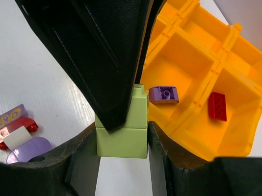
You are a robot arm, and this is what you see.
Would a ruler show the red brick @ [217, 106] as wider than 7 centimetres? True or false? Answer: false
what is distance between the red brick @ [217, 106] and the purple brick @ [164, 94] Answer: about 12.9 centimetres
